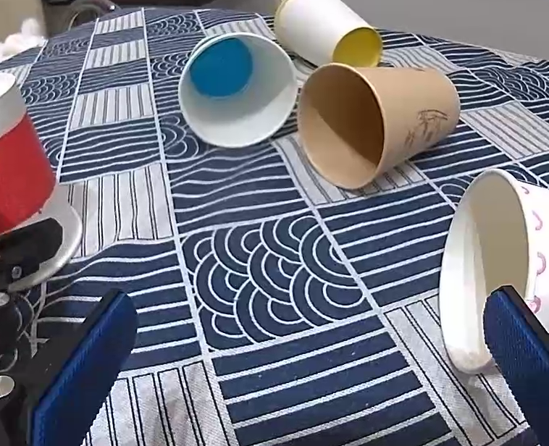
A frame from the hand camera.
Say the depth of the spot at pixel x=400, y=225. 226 mm
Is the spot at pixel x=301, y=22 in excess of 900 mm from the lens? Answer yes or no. no
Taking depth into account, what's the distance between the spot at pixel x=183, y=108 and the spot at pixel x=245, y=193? 68 mm
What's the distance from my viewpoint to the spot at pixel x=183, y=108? 265 mm
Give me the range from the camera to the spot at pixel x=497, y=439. 133 mm
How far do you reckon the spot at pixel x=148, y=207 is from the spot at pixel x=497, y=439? 205 mm
